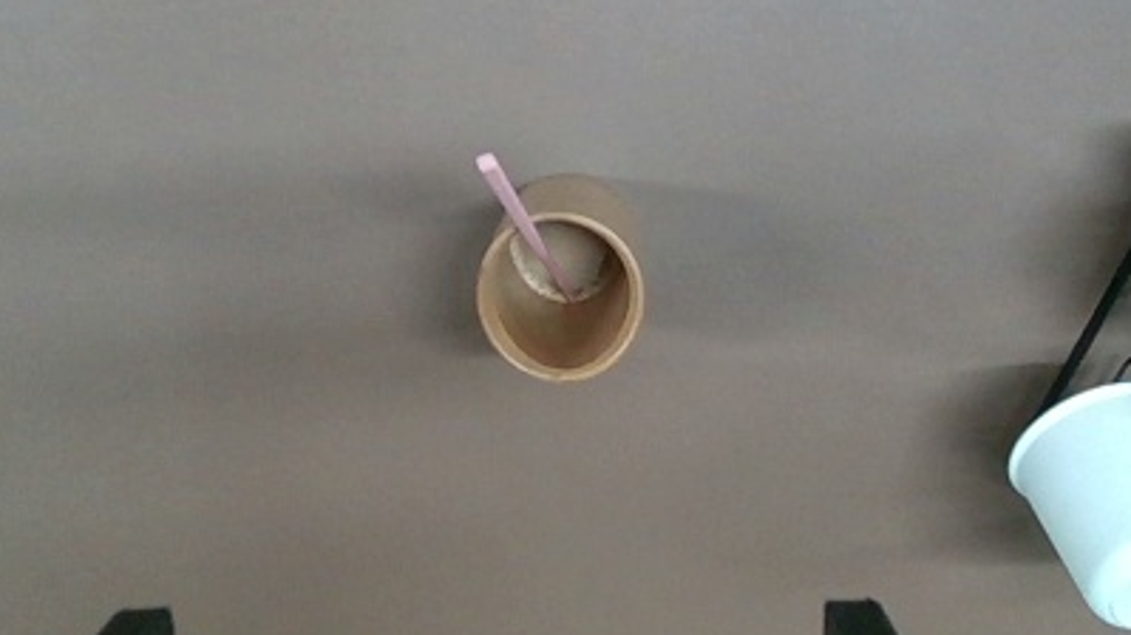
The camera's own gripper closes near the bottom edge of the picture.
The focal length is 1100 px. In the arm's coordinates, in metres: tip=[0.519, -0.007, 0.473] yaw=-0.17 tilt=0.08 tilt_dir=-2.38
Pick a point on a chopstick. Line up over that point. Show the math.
Chopstick: at (525, 225)
Spot straight below the gripper: (593, 173)
Error right in the picture ≈ -0.029 m
Error up in the picture ≈ -0.009 m
Picture right, in the arm's axes = (cos(yaw), sin(yaw)) = (cos(-0.17), sin(-0.17)) = (0.986, -0.169)
Picture up, in the arm's axes = (-sin(yaw), cos(yaw)) = (0.169, 0.986)
Move = error right · picture right + error up · picture up = -0.029 · (0.986, -0.169) + (-0.009) · (0.169, 0.986) = (-0.030, -0.004) m
Target = tip + move = (0.519, -0.007) + (-0.030, -0.004) = (0.489, -0.011) m
Distance to move = √((-0.030)² + (-0.004)²) = 0.030 m
Lined up before moving (within 0.02 m)? 0.030 ≥ 0.02, so no
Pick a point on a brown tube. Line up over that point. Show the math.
Brown tube: at (554, 304)
Spot straight below the gripper: (593, 173)
Error right in the picture ≈ -0.022 m
Error up in the picture ≈ -0.069 m
Picture right, in the arm's axes = (cos(yaw), sin(yaw)) = (cos(-0.17), sin(-0.17)) = (0.986, -0.169)
Picture up, in the arm's axes = (-sin(yaw), cos(yaw)) = (0.169, 0.986)
Move = error right · picture right + error up · picture up = -0.022 · (0.986, -0.169) + (-0.069) · (0.169, 0.986) = (-0.033, -0.064) m
Target = tip + move = (0.519, -0.007) + (-0.033, -0.064) = (0.486, -0.071) m
Distance to move = √((-0.033)² + (-0.064)²) = 0.072 m
Lined up before moving (within 0.02 m)? 0.072 ≥ 0.02, so no
